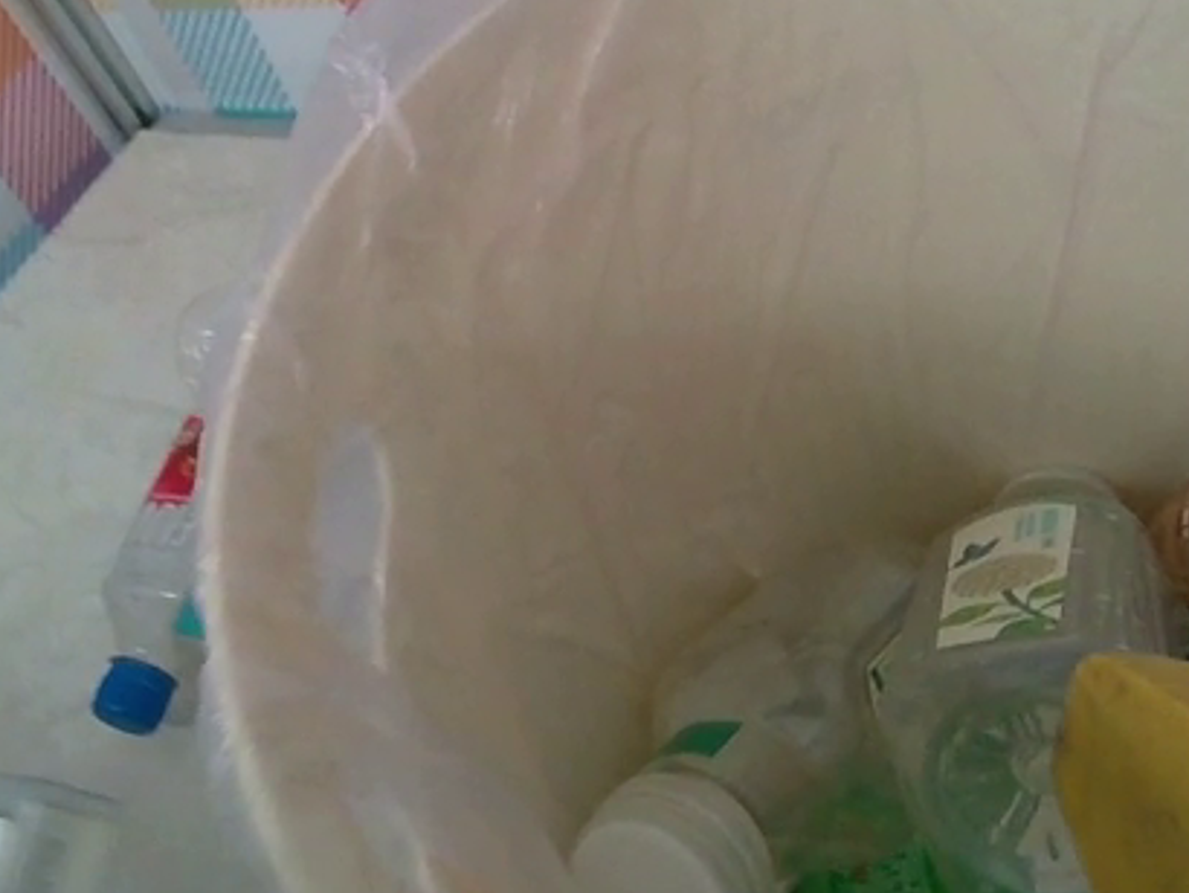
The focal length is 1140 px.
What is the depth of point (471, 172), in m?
0.235
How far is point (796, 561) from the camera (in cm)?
35.8
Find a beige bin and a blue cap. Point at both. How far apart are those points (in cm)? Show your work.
Beige bin: at (862, 160), depth ≈ 29.4 cm
Blue cap: at (131, 697), depth ≈ 47.1 cm
Offset across the image ≈ 31.5 cm
Depth offset = 47.1 - 29.4 = 17.7 cm
Distance = √(offset across the image² + depth offset²) = √(31.5² + 17.7²) = 36.1 cm
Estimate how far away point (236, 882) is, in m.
0.442
